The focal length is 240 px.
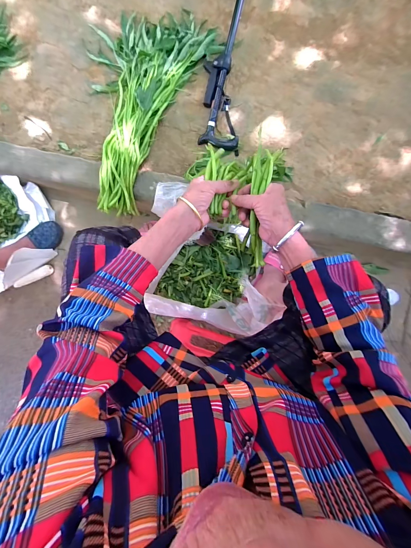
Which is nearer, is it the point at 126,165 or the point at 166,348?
the point at 166,348

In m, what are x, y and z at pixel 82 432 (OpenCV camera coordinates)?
(-0.096, 0.123, 0.189)

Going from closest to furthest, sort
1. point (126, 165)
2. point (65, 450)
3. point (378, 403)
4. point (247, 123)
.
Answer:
point (65, 450) < point (378, 403) < point (126, 165) < point (247, 123)

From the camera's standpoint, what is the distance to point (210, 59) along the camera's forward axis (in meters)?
0.71

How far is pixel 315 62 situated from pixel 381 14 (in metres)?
0.24

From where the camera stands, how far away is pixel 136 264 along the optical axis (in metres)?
0.32

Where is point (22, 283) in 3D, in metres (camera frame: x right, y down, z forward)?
(-0.604, 0.033, 0.802)

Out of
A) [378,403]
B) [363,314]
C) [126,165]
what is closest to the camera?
[378,403]

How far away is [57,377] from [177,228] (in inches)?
8.89

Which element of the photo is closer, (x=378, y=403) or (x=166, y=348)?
(x=378, y=403)

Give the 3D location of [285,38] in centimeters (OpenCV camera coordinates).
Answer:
(24.7, -72.3, 74.5)

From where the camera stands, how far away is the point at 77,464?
17.7 centimetres

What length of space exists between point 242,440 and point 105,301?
0.21m

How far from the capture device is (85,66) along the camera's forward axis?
2.484 ft

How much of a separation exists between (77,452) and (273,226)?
12.71 inches

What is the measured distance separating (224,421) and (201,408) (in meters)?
0.03

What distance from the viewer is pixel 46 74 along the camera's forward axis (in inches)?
29.62

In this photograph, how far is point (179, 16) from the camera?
29.79 inches

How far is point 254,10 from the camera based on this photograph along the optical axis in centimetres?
74.3

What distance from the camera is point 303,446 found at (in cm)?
23.9

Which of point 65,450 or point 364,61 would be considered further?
point 364,61

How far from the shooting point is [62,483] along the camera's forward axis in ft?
0.54

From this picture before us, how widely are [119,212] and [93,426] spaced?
0.60 metres
